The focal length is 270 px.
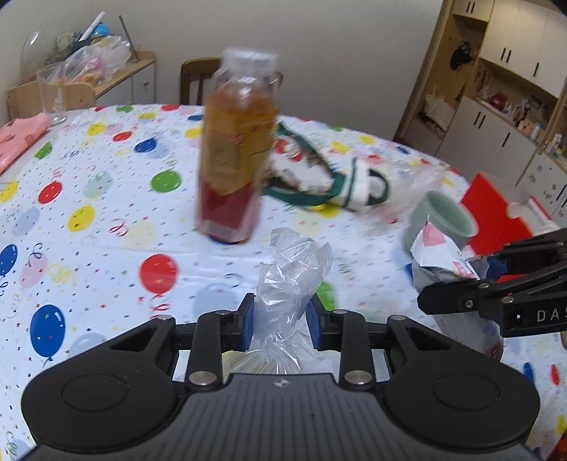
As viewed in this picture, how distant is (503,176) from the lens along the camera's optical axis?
156.7 cm

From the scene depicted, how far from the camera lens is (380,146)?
57.7 cm

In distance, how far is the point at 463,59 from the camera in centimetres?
197.1

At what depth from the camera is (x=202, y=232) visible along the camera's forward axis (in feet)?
0.904

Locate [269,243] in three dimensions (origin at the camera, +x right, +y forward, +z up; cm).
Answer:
(-1.3, 29.0, -0.7)

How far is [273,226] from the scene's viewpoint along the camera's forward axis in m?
0.310

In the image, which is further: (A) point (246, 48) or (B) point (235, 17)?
(A) point (246, 48)

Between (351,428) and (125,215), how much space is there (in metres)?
0.310

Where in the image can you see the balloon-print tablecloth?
[106,199]

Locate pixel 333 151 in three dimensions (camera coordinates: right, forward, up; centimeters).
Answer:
(10.3, 49.3, 16.6)

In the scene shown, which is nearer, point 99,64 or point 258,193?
point 258,193

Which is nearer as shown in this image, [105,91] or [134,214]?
[134,214]

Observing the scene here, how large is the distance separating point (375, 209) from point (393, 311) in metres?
0.160

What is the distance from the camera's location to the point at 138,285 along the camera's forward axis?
21.7cm

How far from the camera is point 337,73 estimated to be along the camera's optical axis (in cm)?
107.5

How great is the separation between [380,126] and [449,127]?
1542 mm

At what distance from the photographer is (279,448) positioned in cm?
3.8

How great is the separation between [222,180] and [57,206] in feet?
0.807
